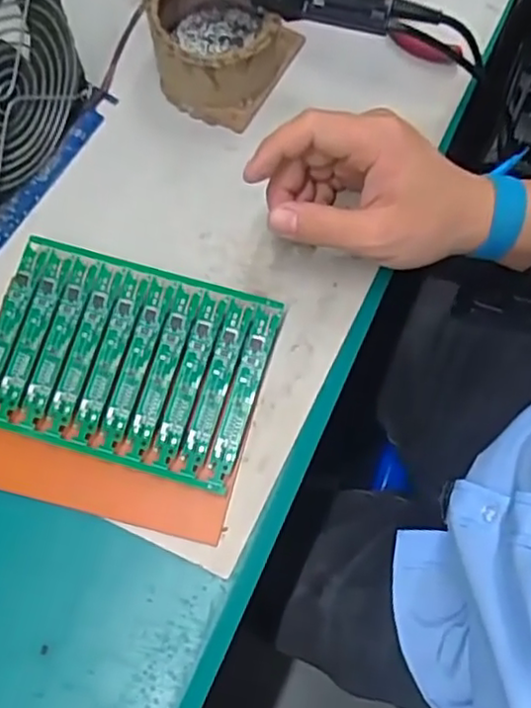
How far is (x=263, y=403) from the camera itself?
0.39m

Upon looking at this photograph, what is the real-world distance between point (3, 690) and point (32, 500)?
0.11 metres

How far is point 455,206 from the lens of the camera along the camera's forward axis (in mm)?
388

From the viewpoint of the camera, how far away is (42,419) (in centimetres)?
38.5

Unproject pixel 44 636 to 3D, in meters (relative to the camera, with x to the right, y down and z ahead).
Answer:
(-0.127, 0.163, 0.354)

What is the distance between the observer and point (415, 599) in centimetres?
51.5

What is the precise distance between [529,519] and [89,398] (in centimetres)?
27.1

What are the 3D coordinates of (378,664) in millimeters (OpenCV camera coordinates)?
(95, 265, 526)

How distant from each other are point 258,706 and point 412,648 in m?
0.56

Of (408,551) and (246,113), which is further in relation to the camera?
(408,551)

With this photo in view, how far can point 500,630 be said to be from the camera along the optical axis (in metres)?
0.37

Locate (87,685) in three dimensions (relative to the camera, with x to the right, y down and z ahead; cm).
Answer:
(-9.9, 18.6, 34.1)

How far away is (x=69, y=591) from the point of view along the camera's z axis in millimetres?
364

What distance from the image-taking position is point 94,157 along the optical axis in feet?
1.53

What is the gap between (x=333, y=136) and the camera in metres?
0.37

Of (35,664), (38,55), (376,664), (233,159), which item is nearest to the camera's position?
(35,664)

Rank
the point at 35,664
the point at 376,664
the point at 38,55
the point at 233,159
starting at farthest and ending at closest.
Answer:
the point at 376,664, the point at 233,159, the point at 38,55, the point at 35,664

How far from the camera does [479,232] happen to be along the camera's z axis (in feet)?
1.31

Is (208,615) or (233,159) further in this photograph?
(233,159)

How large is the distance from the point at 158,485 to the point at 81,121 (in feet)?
0.84

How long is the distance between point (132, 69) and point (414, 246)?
24.1 cm

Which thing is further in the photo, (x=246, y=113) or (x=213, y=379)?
(x=246, y=113)

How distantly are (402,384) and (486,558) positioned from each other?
0.24m
